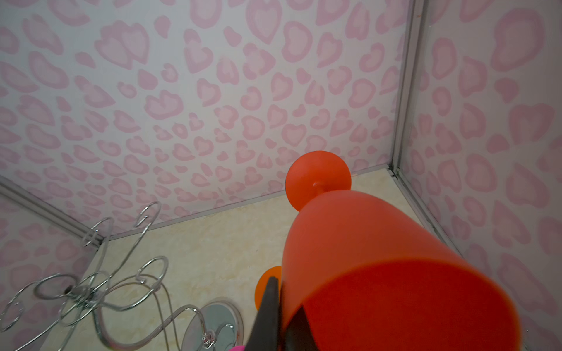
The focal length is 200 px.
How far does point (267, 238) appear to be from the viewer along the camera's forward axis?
23.15 inches

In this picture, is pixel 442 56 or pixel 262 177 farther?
pixel 262 177

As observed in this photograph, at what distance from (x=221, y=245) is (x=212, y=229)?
0.253 feet

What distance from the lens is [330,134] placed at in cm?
58.5

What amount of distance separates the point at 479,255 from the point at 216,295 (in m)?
0.62

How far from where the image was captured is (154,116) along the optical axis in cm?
52.1

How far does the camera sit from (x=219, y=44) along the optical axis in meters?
0.43

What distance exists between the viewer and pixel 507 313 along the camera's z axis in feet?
0.23

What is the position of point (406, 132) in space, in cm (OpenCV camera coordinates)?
(36.2, -11.7, 56.1)

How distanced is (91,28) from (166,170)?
1.151 ft

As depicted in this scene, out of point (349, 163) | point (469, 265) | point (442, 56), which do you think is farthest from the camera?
point (349, 163)

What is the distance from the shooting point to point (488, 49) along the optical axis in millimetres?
305

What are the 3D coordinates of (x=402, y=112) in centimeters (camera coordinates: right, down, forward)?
(32.7, -16.0, 52.5)

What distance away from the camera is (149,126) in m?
0.54

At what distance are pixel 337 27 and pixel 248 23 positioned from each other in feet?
0.62

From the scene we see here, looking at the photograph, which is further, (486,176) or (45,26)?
(45,26)

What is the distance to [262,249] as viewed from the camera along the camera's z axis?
570 millimetres

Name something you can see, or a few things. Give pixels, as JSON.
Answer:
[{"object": "wine glass rack", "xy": [91, 292]}, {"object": "red wine glass", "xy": [380, 258]}]
